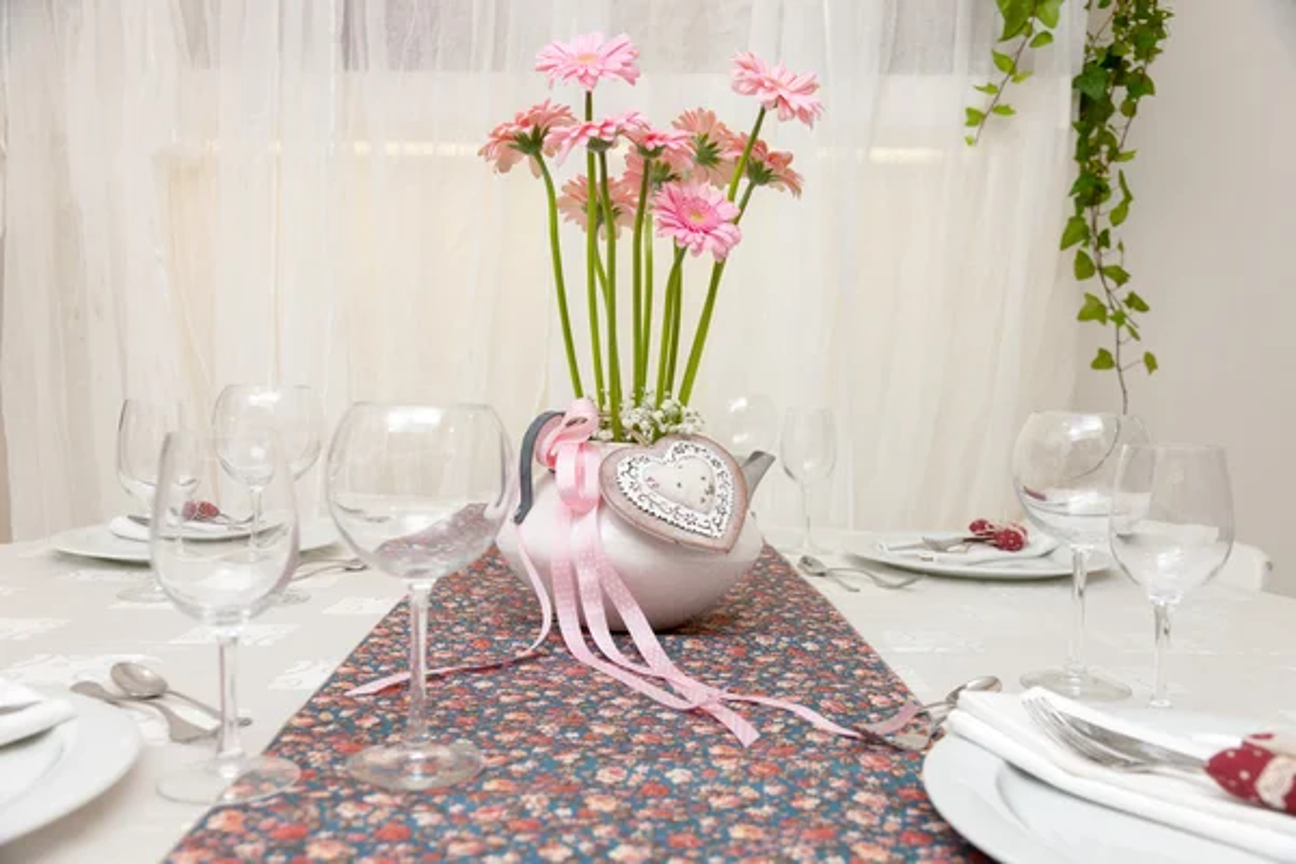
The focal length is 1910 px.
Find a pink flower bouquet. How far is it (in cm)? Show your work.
Location: (644, 210)
Edges: (631, 42), (631, 439)
Size in the image = 439 - 42 = 397 px
Real size ≈ 29.7 cm
Distance = focal length · real size / size in the image = 1910 · 29.7 / 397 = 142.9 cm
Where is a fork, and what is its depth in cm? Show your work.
Location: (1102, 748)
Edges: (1022, 705), (1197, 776)
Size in the image = √((1197 - 1022)² + (776 - 705)²) = 189 px
Real size ≈ 10.3 cm
Distance = focal length · real size / size in the image = 1910 · 10.3 / 189 = 104.1 cm
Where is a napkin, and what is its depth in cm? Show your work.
Location: (981, 551)
Edges: (882, 549), (1057, 547)
Size in the image = √((1057 - 882)² + (549 - 547)²) = 175 px
Real size ≈ 15.6 cm
Distance = focal length · real size / size in the image = 1910 · 15.6 / 175 = 170.3 cm
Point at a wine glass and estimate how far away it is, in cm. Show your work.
Location: (417, 538)
Edges: (417, 789), (422, 409)
Size in the image = √((422 - 417)² + (789 - 409)²) = 380 px
Real size ≈ 22.3 cm
Distance = focal length · real size / size in the image = 1910 · 22.3 / 380 = 112.1 cm
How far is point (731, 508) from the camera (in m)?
1.370
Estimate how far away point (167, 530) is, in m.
1.042
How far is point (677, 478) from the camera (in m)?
1.355
